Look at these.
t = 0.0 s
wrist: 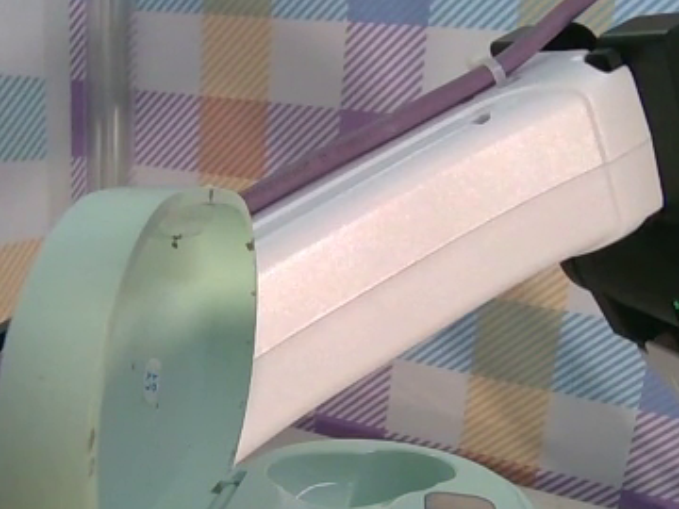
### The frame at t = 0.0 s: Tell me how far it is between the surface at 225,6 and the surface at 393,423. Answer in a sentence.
The distance of the surface at 225,6 from the surface at 393,423 is about 50.3 cm.

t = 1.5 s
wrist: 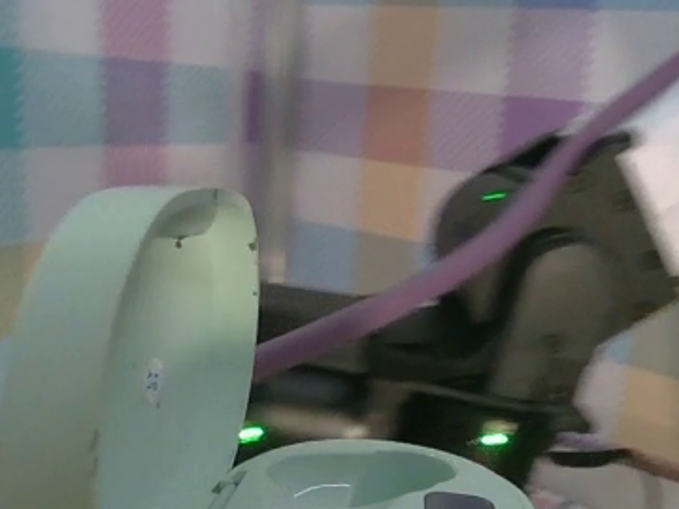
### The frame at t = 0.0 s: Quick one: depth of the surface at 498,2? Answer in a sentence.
The distance between the lens and the surface at 498,2 is 73.0 cm.

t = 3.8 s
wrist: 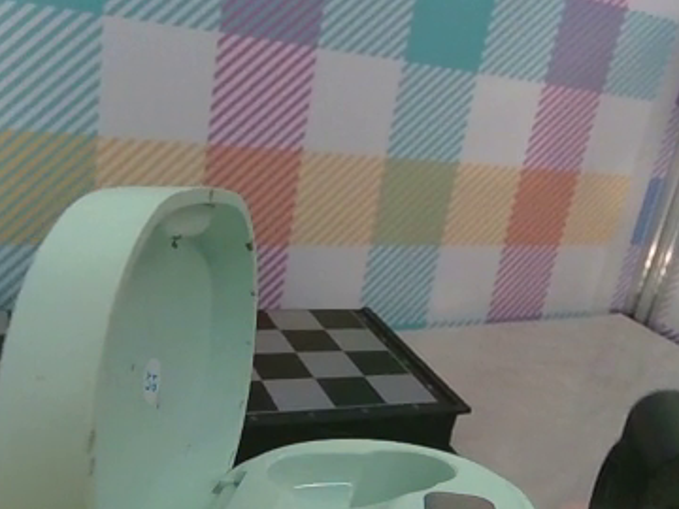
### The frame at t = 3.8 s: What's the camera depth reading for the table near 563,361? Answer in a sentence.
The distance between the lens and the table near 563,361 is 74.2 cm.

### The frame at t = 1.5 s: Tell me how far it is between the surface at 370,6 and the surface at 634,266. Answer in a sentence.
The 3D distance between the surface at 370,6 and the surface at 634,266 comes to 71.9 cm.

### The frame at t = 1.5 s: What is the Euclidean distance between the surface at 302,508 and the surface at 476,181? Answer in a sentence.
The actual distance between the surface at 302,508 and the surface at 476,181 is close to 21.6 cm.

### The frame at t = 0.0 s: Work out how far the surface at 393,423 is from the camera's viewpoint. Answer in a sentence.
The z-distance from the camera to the surface at 393,423 is 83.8 cm.

